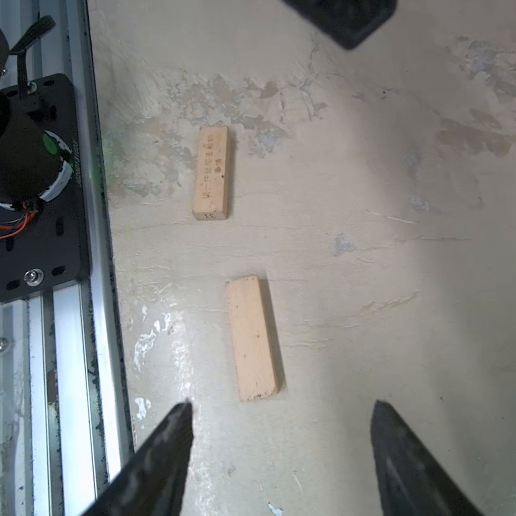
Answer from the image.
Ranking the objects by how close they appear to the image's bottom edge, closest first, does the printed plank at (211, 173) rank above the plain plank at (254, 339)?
No

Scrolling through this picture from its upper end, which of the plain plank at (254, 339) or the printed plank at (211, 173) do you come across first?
The printed plank

